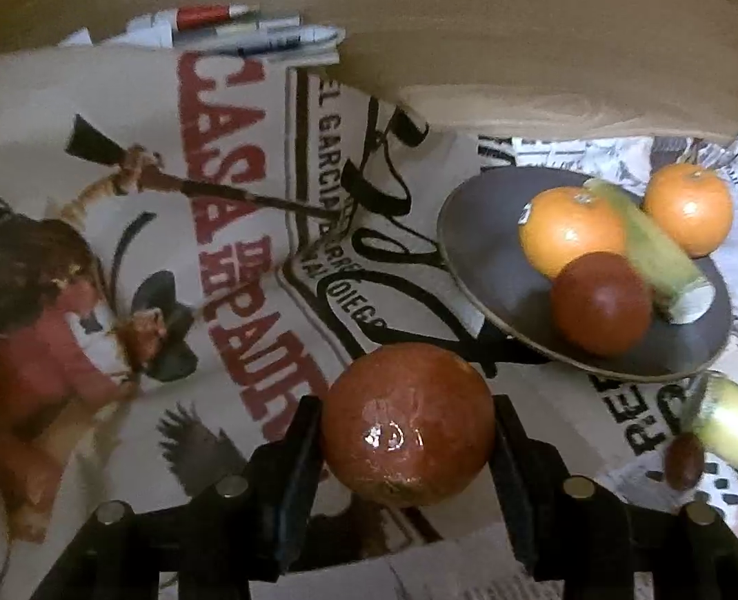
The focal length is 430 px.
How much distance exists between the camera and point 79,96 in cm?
12.9

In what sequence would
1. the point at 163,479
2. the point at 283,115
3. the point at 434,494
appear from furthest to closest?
1. the point at 283,115
2. the point at 163,479
3. the point at 434,494

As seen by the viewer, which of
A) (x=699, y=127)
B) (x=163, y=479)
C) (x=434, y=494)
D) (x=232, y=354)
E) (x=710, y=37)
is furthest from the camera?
(x=699, y=127)

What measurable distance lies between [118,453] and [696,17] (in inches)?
21.36

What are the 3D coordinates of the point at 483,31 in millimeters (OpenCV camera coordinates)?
(81, -200, 261)

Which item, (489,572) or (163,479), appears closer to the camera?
(489,572)

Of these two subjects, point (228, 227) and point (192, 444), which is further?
point (228, 227)

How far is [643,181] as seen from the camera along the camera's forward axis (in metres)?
0.34

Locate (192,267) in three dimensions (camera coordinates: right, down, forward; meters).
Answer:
(-0.087, -0.016, 0.196)

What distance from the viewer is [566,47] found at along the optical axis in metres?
0.27

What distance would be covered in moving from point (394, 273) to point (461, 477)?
15.4 centimetres

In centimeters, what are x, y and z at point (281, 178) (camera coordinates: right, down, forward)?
(-4.2, -5.7, 19.3)

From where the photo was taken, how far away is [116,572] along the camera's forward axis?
51mm

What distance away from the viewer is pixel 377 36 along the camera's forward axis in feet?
0.84

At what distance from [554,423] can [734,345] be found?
0.473 ft

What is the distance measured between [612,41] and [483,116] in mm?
141

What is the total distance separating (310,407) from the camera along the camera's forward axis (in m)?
0.11

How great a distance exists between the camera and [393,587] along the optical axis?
0.12m

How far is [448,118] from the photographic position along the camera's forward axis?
311mm

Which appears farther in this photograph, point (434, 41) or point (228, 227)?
point (434, 41)

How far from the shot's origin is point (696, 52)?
0.27 m

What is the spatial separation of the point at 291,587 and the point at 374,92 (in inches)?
11.91

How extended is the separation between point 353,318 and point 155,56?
15.2cm
